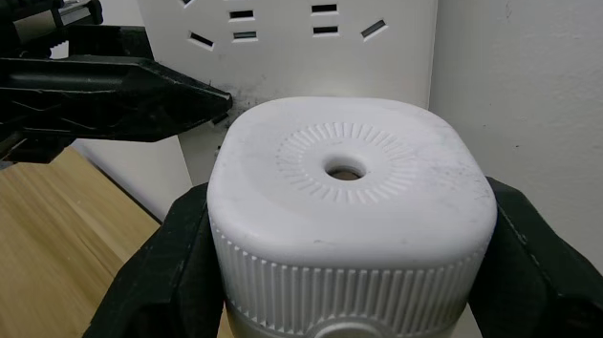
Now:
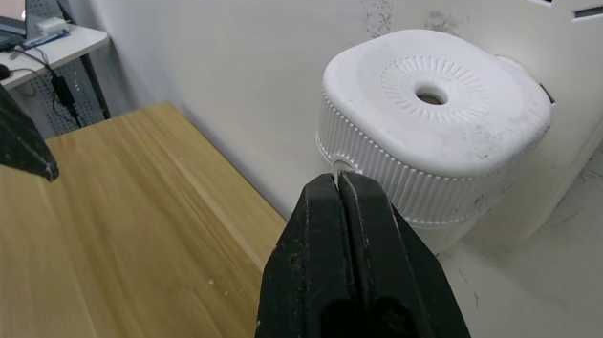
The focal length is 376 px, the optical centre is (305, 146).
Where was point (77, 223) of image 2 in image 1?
out of view
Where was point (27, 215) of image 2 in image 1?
out of view
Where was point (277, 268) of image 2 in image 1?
on the gripper
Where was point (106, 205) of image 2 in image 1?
out of view
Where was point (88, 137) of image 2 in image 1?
out of view
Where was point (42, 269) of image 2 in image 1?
out of view
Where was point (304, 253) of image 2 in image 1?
on the gripper
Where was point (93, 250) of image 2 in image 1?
out of view
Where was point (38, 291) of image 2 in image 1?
out of view
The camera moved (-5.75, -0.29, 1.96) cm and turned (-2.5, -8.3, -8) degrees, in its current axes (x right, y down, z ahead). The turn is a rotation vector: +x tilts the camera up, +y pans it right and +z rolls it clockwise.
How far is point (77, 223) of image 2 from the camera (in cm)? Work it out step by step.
Match in image 1: out of view, so can't triangulate
Depth ≈ 39.8 cm
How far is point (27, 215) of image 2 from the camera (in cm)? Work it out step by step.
Match in image 1: out of view, so can't triangulate
Depth ≈ 40.8 cm
